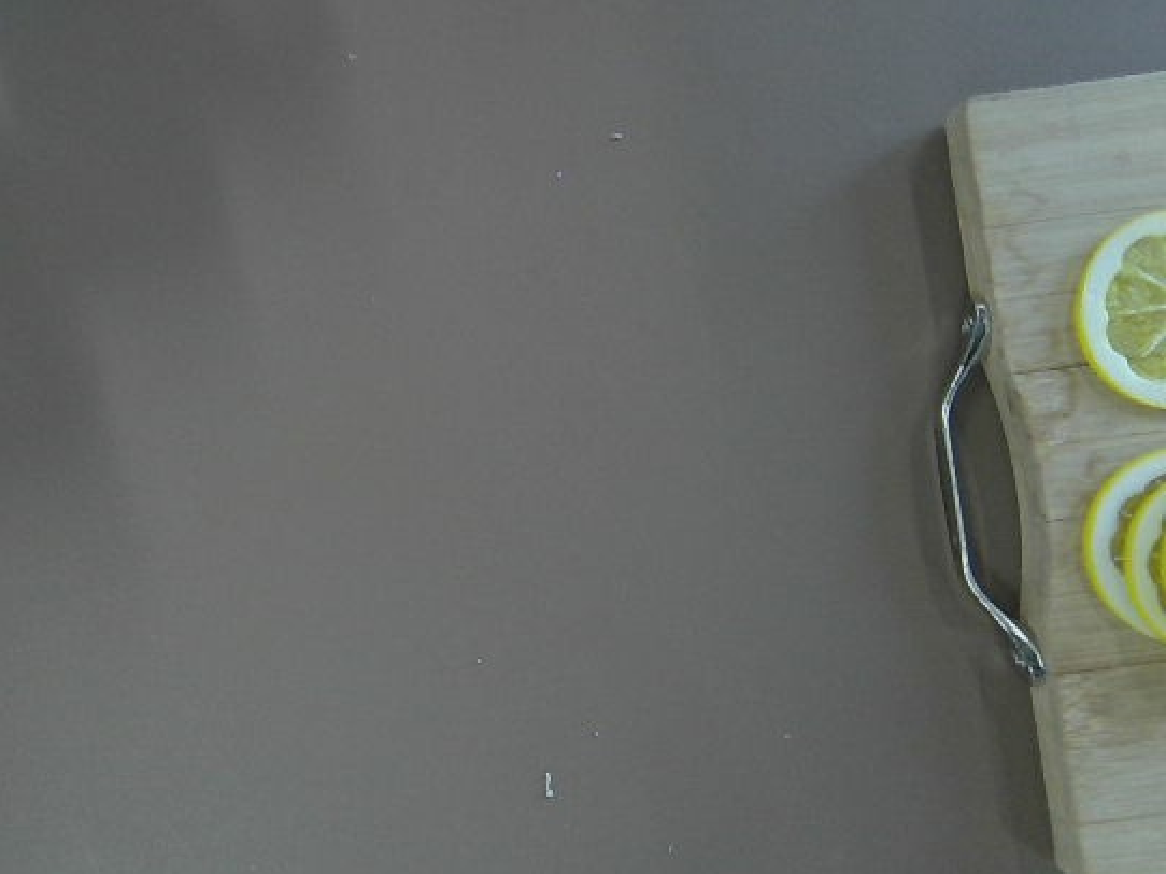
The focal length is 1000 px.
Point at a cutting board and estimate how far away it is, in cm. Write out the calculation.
Position in the image: (1053, 166)
Endpoints: (1056, 89), (1056, 853)
Size in the image = 853 - 89 = 764 px
True size ~ 23.5 cm
Distance from the camera = focal length * true size / size in the image = 1000 * 23.5 / 764 = 30.8 cm
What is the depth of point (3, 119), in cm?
34.1
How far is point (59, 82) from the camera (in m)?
0.34
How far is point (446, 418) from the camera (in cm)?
32.7
